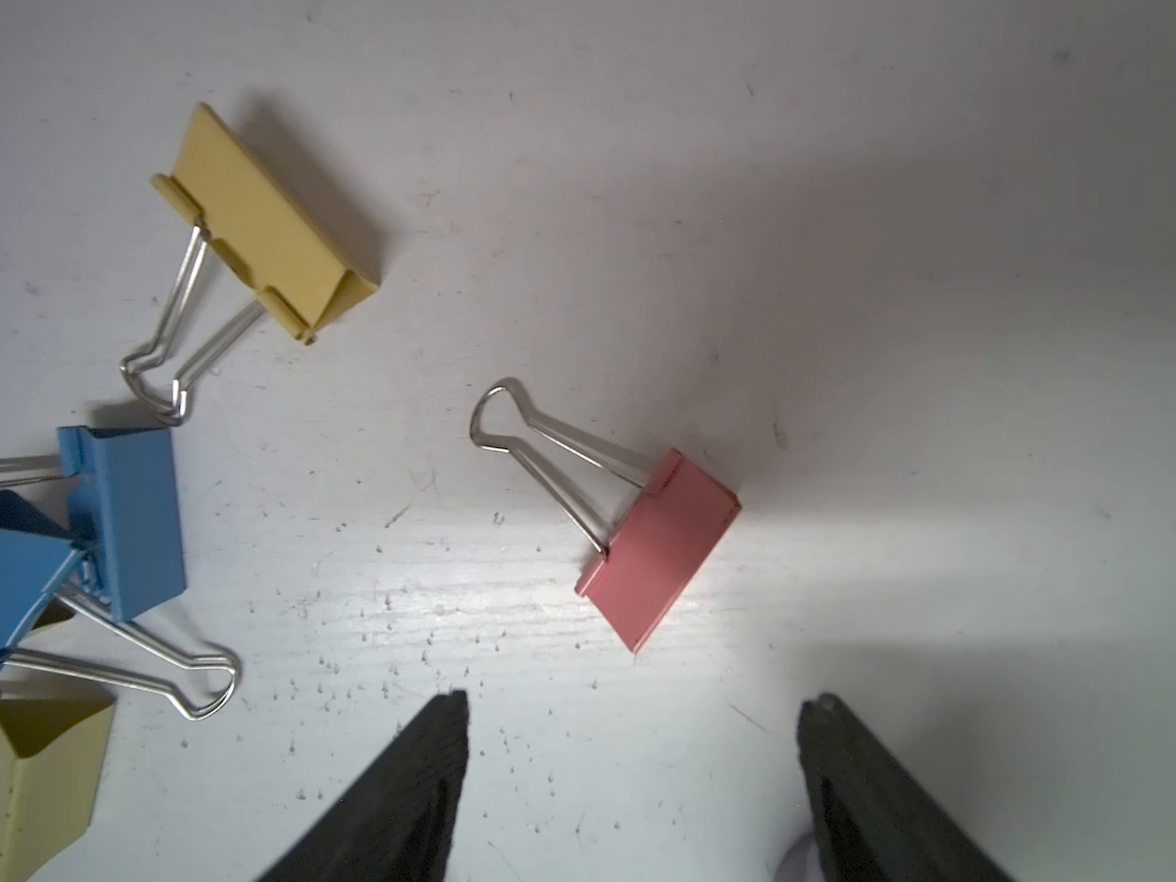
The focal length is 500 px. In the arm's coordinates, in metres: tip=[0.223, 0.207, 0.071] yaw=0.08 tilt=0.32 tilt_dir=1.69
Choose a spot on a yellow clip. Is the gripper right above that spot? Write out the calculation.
Yellow clip: at (219, 188)
Spot straight below the gripper: (637, 596)
Error right in the picture ≈ -0.108 m
Error up in the picture ≈ 0.103 m
Picture right, in the arm's axes = (cos(yaw), sin(yaw)) = (cos(0.08), sin(0.08)) = (0.997, 0.080)
Picture up, in the arm's axes = (-sin(yaw), cos(yaw)) = (-0.080, 0.997)
Move = error right * picture right + error up * picture up = -0.108 * (0.997, 0.080) + 0.103 * (-0.080, 0.997) = (-0.116, 0.094) m
Goal = tip + move = (0.223, 0.207) + (-0.116, 0.094) = (0.107, 0.301) m
Distance to move = sqrt((-0.116)^2 + 0.094^2) = 0.149 m
Lined up (within 0.02 m)? 0.149 >= 0.02, so no
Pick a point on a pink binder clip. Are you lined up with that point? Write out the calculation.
Pink binder clip: at (684, 509)
Spot straight below the gripper: (637, 596)
Error right in the picture ≈ 0.014 m
Error up in the picture ≈ 0.024 m
Picture right, in the arm's axes = (cos(yaw), sin(yaw)) = (cos(0.08), sin(0.08)) = (0.997, 0.080)
Picture up, in the arm's axes = (-sin(yaw), cos(yaw)) = (-0.080, 0.997)
Move = error right * picture right + error up * picture up = 0.014 * (0.997, 0.080) + 0.024 * (-0.080, 0.997) = (0.012, 0.025) m
Goal = tip + move = (0.223, 0.207) + (0.012, 0.025) = (0.235, 0.232) m
Distance to move = sqrt(0.012^2 + 0.025^2) = 0.028 m
Lined up (within 0.02 m)? 0.028 >= 0.02, so no
